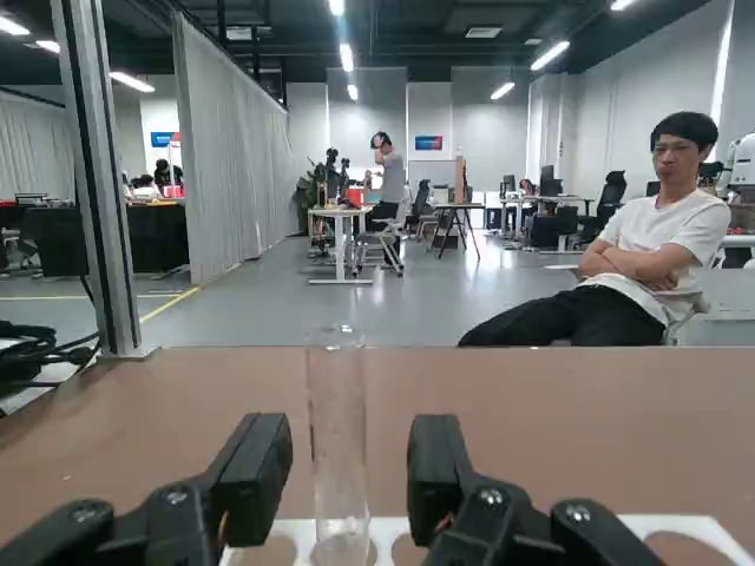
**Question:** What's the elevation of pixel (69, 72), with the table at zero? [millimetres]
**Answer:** 355 mm

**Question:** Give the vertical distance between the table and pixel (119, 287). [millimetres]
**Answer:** 96 mm

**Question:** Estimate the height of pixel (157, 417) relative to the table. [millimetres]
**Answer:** 0 mm

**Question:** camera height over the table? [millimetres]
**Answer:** 220 mm

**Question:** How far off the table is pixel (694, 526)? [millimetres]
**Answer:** 97 mm

